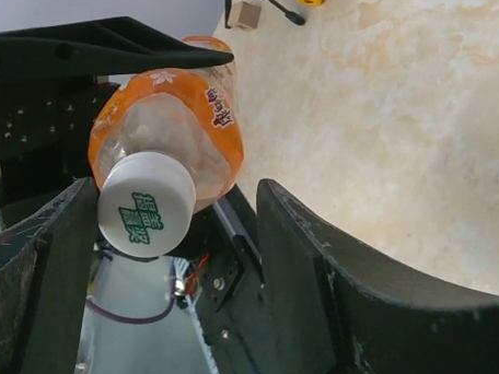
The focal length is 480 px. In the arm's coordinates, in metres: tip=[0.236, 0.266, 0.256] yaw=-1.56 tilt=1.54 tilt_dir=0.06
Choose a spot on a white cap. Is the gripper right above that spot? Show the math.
White cap: pixel (147, 202)
Spot straight below the gripper: (184, 185)
Offset right in the picture ~ -0.003 m
Offset up in the picture ~ -0.007 m
Picture right, in the arm's axes = (cos(yaw), sin(yaw)) = (cos(-1.56), sin(-1.56)) = (0.011, -1.000)
Picture up, in the arm's axes = (-sin(yaw), cos(yaw)) = (1.000, 0.011)
Move = offset right * picture right + offset up * picture up = -0.003 * (0.011, -1.000) + (-0.007) * (1.000, 0.011) = (-0.007, 0.003) m
Target = tip + move = (0.236, 0.266) + (-0.007, 0.003) = (0.229, 0.269) m
Distance to move = sqrt((-0.007)**2 + 0.003**2) = 0.008 m
Lined up (within 0.02 m)? 0.008 < 0.02, so yes
